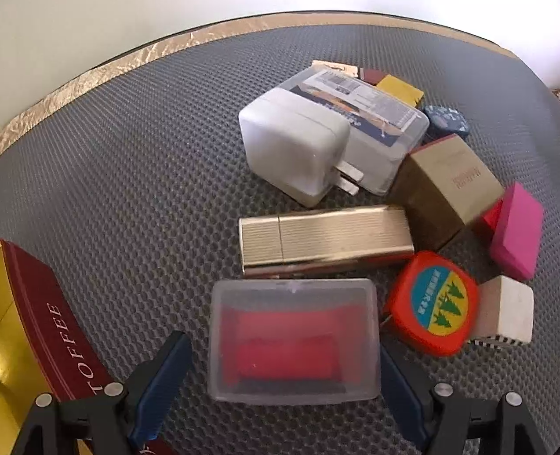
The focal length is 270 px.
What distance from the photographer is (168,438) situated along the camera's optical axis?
0.097 meters

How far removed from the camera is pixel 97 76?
24.3cm

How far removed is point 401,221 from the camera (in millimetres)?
133

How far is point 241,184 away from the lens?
153mm

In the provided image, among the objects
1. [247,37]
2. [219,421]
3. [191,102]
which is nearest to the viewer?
[219,421]

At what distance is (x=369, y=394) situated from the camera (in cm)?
9.3

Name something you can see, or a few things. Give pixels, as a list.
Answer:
- clear plastic case (294, 342)

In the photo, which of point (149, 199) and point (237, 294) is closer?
point (237, 294)

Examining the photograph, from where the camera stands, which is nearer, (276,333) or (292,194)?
(276,333)

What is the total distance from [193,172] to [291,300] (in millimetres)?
98

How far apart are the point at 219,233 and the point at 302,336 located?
0.223 feet

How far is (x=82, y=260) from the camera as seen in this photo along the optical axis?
0.135 m

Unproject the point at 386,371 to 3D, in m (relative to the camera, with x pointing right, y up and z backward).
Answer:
(0.042, -0.055, -0.088)

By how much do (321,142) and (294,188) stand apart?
0.110 feet

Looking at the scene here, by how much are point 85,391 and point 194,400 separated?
0.056m

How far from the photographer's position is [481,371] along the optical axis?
10.6 centimetres

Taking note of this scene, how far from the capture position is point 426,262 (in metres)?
0.125

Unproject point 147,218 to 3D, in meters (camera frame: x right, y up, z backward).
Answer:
(-0.078, 0.007, -0.146)
